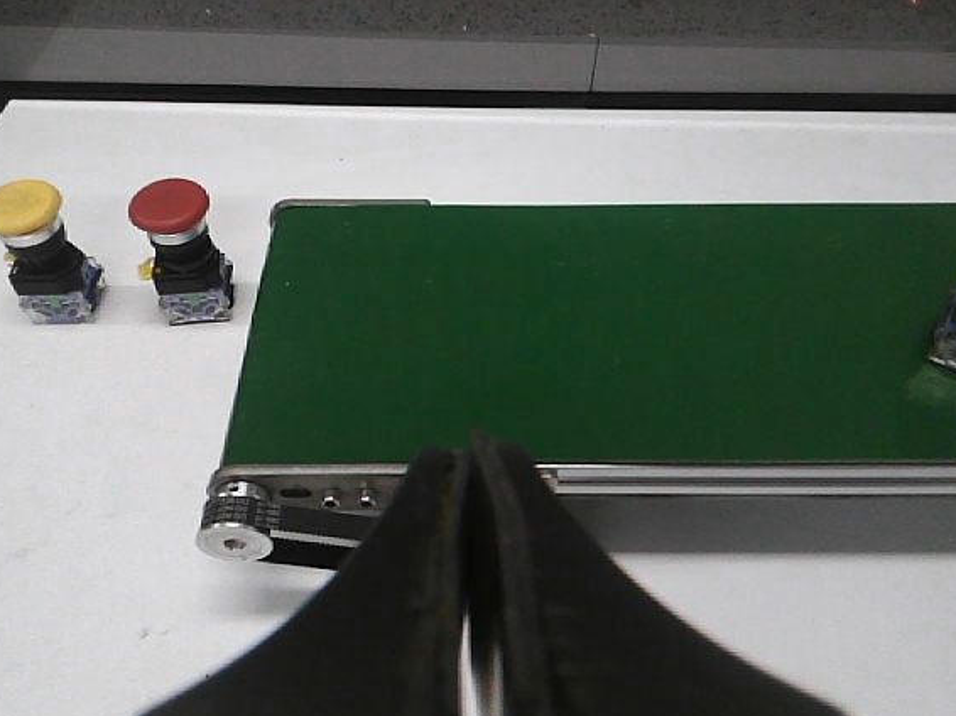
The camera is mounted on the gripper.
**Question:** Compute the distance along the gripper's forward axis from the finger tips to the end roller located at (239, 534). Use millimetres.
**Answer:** 157 mm

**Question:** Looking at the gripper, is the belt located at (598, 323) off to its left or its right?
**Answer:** right

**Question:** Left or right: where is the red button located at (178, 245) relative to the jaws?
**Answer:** left

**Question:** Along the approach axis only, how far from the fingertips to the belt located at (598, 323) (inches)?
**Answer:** 9.5 in

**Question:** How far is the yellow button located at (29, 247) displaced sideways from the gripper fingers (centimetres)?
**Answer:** 20.8 cm to the left

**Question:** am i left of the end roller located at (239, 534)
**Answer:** no

